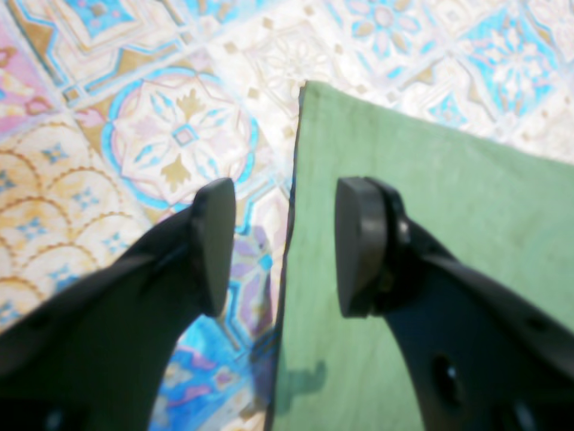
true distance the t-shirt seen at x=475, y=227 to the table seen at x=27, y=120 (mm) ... 293
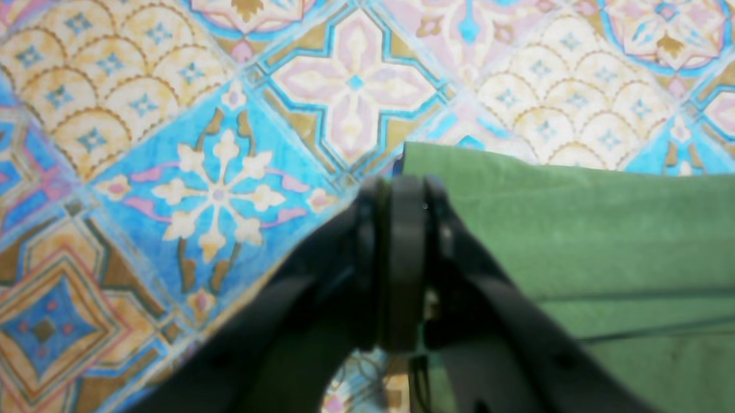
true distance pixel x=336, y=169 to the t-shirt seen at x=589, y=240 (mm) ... 124
